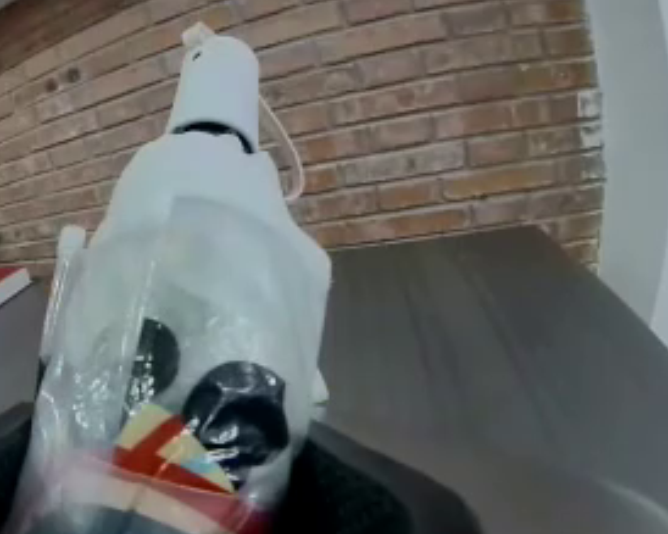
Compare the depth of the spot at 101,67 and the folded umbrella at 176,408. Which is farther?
the spot at 101,67
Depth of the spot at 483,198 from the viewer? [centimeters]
79.1 cm
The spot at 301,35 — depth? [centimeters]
64.0 cm
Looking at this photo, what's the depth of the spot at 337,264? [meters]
0.616 m
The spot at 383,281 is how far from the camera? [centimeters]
55.3 cm
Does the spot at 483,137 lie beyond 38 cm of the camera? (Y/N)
Y
